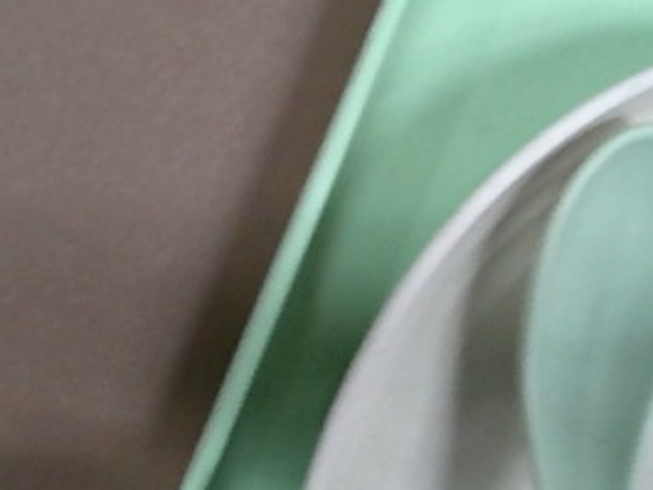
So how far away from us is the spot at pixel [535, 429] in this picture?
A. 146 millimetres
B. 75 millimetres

A.

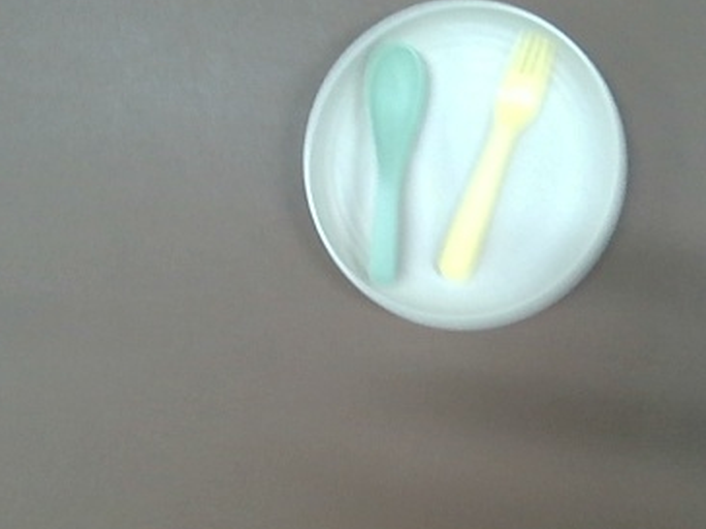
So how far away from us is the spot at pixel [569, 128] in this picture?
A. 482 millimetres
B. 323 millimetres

A.

